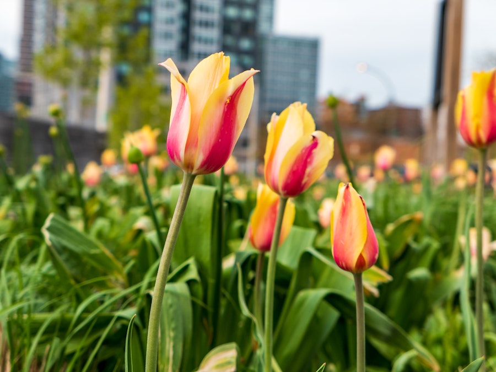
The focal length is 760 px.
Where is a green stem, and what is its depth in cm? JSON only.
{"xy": [479, 254], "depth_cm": 56.6}
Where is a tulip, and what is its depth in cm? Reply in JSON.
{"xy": [207, 113], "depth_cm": 42.9}
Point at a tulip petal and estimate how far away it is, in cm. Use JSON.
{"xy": [178, 114], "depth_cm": 44.0}
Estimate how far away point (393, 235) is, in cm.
83.9
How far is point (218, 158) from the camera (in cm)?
43.5
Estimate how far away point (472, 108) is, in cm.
58.6
